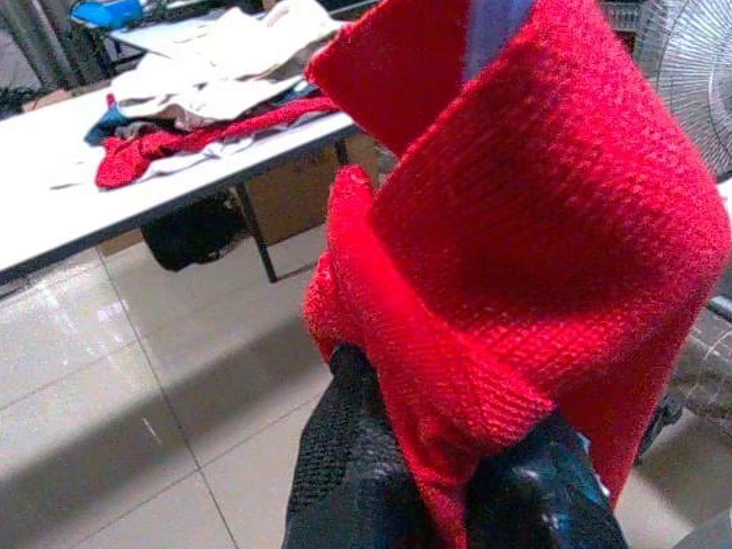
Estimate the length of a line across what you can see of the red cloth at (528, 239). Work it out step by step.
Actual span ≈ 5.5 cm
Edge pixels: (315, 337), (701, 160)
Span in the image = √((701 - 315)² + (337 - 160)²) = 425 px
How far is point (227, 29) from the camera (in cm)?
87.4
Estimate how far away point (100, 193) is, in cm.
72.9
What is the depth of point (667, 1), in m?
0.616
